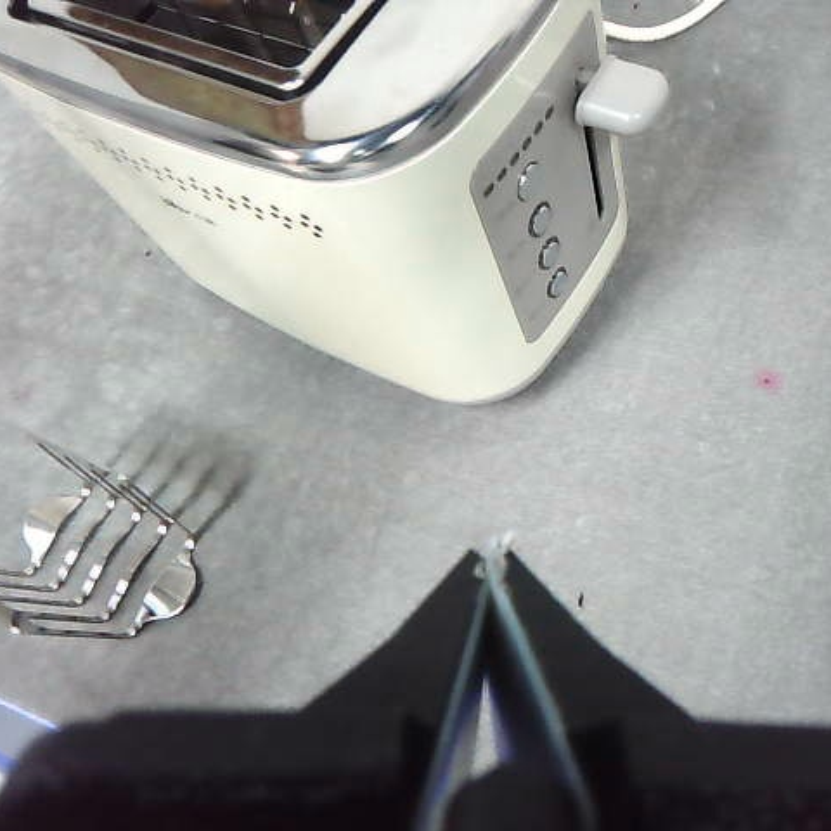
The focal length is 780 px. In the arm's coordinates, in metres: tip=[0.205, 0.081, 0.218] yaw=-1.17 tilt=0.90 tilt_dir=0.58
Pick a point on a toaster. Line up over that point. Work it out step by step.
Toaster: at (383, 173)
Spot straight below the gripper: (612, 729)
Error right in the picture ≈ -0.044 m
Error up in the picture ≈ 0.133 m
Picture right, in the arm's axes = (cos(yaw), sin(yaw)) = (cos(-1.17), sin(-1.17)) = (0.390, -0.921)
Picture up, in the arm's axes = (-sin(yaw), cos(yaw)) = (0.921, 0.390)
Move = error right × picture right + error up × picture up = -0.044 × (0.390, -0.921) + 0.133 × (0.921, 0.390) = (0.105, 0.092) m
New position = tip + move = (0.205, 0.081) + (0.105, 0.092) = (0.310, 0.173) m
Length of the move = √(0.105² + 0.092²) = 0.140 m
Lined up to begin with (within 0.02 m)? 0.140 ≥ 0.02, so no
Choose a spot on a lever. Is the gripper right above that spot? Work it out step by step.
Lever: at (622, 99)
Spot straight below the gripper: (612, 729)
Error right in the picture ≈ 0.028 m
Error up in the picture ≈ 0.192 m
Picture right, in the arm's axes = (cos(yaw), sin(yaw)) = (cos(-1.17), sin(-1.17)) = (0.390, -0.921)
Picture up, in the arm's axes = (-sin(yaw), cos(yaw)) = (0.921, 0.390)
Move = error right × picture right + error up × picture up = 0.028 × (0.390, -0.921) + 0.192 × (0.921, 0.390) = (0.188, 0.049) m
New position = tip + move = (0.205, 0.081) + (0.188, 0.049) = (0.393, 0.130) m
Length of the move = √(0.188² + 0.049²) = 0.194 m
Lined up (within 0.02 m)? 0.194 ≥ 0.02, so no
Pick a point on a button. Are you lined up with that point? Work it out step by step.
Button: at (542, 217)
Spot straight below the gripper: (612, 729)
Error right in the picture ≈ -0.005 m
Error up in the picture ≈ 0.167 m
Picture right, in the arm's axes = (cos(yaw), sin(yaw)) = (cos(-1.17), sin(-1.17)) = (0.390, -0.921)
Picture up, in the arm's axes = (-sin(yaw), cos(yaw)) = (0.921, 0.390)
Move = error right × picture right + error up × picture up = -0.005 × (0.390, -0.921) + 0.167 × (0.921, 0.390) = (0.152, 0.070) m
New position = tip + move = (0.205, 0.081) + (0.152, 0.070) = (0.357, 0.151) m
Length of the move = √(0.152² + 0.070²) = 0.167 m
Lined up (within 0.02 m)? 0.167 ≥ 0.02, so no
